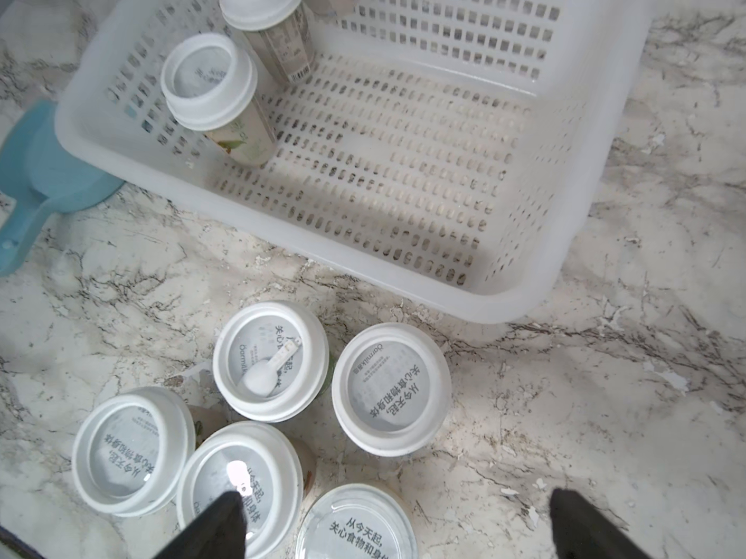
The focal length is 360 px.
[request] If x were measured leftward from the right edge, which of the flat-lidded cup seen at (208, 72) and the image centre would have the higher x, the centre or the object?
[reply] the object
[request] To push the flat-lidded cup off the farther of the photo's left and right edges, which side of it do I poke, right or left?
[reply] left
